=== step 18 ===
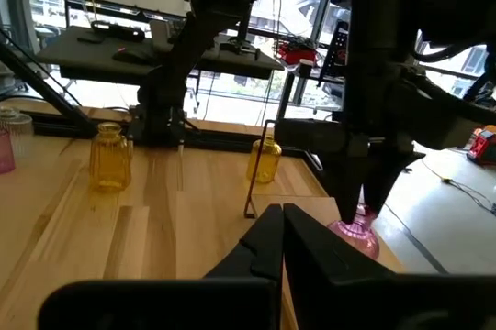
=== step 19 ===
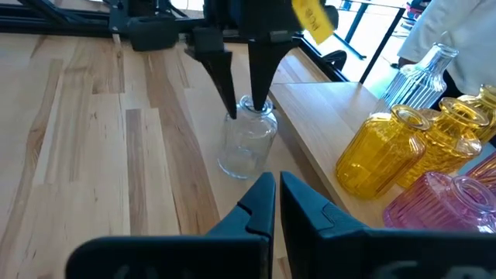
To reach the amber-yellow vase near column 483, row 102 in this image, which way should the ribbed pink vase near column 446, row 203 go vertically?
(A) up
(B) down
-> A
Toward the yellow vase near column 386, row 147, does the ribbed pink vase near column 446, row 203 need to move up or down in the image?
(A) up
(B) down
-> A
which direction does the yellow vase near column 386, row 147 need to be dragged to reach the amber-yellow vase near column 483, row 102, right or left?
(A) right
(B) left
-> A
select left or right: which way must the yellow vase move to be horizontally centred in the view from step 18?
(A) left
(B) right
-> B
